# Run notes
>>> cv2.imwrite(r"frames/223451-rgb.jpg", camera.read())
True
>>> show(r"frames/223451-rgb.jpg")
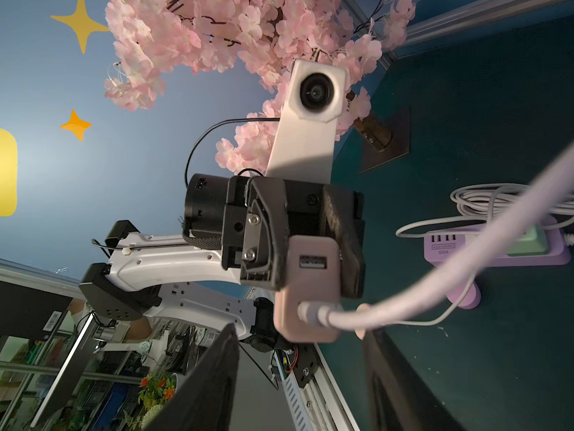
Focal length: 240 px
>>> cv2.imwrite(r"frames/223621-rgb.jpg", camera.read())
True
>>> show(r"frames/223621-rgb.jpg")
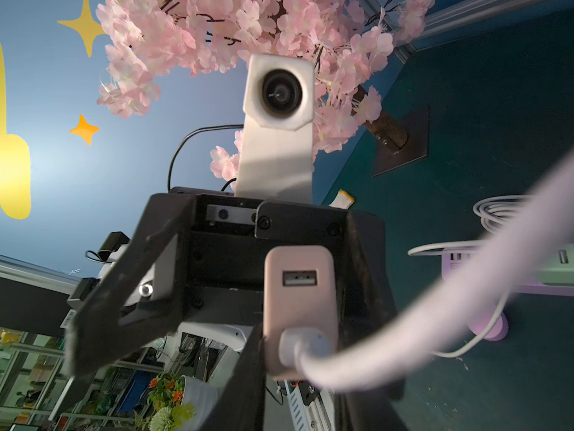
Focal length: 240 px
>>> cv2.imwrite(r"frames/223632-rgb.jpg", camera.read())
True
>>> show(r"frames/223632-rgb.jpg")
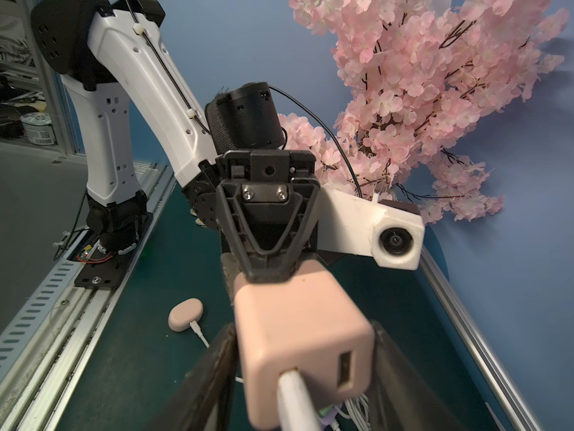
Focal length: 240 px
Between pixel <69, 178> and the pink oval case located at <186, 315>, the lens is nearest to the pink oval case located at <186, 315>.
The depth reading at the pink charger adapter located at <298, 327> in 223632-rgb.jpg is 8.2 cm.
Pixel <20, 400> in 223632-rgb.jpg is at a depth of 35.7 cm.
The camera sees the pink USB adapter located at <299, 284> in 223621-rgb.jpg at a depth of 9.2 cm.
